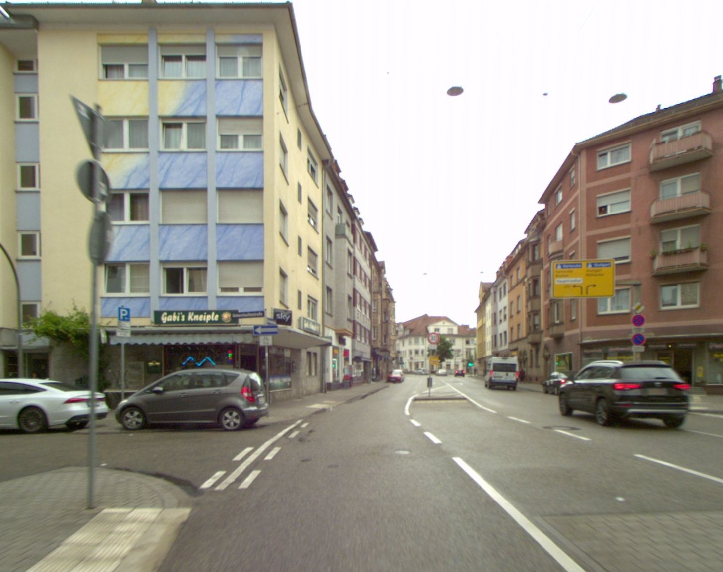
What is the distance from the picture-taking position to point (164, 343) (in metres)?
15.6

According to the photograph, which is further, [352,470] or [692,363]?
[692,363]

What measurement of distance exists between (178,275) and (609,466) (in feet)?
56.6

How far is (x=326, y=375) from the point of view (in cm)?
2788

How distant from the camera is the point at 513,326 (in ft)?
185

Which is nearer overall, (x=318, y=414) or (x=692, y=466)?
(x=692, y=466)

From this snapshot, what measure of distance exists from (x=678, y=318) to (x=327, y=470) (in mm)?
28428

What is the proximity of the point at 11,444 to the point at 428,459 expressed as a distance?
32.2 feet

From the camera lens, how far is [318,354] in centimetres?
2708

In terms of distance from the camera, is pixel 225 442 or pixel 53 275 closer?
pixel 225 442

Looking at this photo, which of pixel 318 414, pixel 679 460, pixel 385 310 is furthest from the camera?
pixel 385 310

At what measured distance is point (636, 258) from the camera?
97.1 ft

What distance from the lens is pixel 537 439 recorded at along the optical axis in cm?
1128

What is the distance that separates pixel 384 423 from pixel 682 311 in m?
22.0

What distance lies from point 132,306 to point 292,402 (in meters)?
7.58

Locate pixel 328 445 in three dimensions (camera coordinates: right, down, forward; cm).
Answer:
(-73, 340, 922)

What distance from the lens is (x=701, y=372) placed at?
24.6m

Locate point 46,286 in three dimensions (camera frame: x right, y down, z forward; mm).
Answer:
(-11923, 70, 17245)

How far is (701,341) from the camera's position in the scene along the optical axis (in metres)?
26.6

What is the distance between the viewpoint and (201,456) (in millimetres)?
8165

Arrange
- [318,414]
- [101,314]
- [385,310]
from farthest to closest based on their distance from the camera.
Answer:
[385,310]
[101,314]
[318,414]

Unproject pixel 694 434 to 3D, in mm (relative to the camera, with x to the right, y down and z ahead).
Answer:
(6839, 3023, 8935)

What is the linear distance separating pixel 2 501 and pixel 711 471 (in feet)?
35.8
